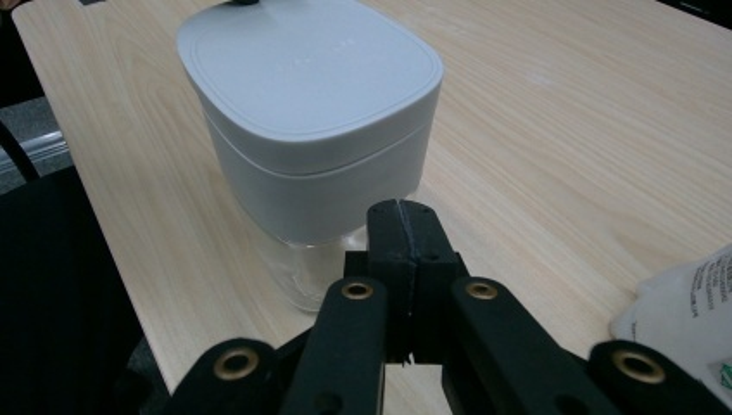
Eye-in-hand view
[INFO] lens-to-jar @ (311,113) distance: 0.10 meters.
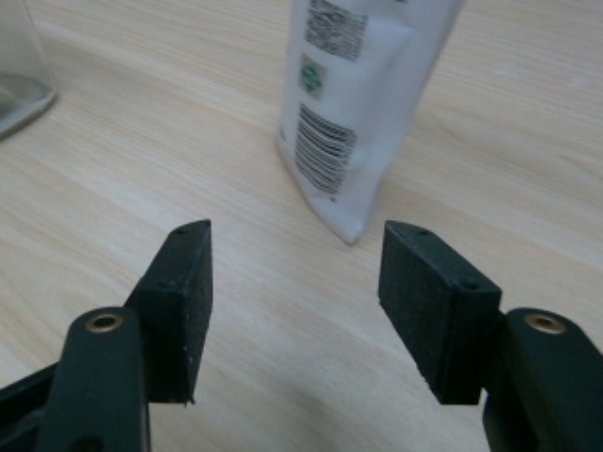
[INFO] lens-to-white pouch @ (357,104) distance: 0.14 meters.
